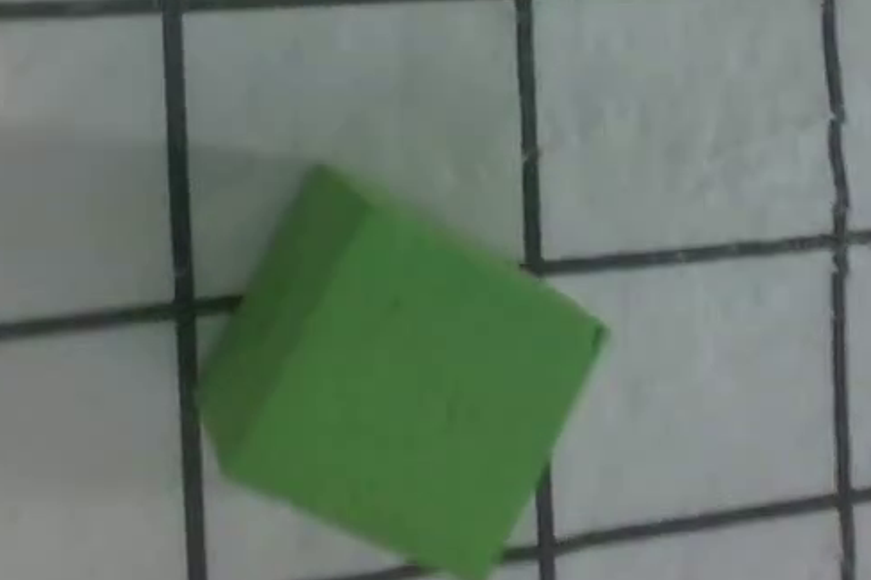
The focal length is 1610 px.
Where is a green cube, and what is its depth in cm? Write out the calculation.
Pixel: (397, 368)
Endpoints: (325, 518), (464, 240)
Apparent size = √((464 - 325)² + (518 - 240)²) = 311 px
True size ≈ 3.6 cm
Depth = focal length · true size / apparent size = 1610 · 3.6 / 311 = 18.6 cm
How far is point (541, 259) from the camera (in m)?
0.233
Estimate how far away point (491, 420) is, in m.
0.190
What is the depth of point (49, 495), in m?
0.210
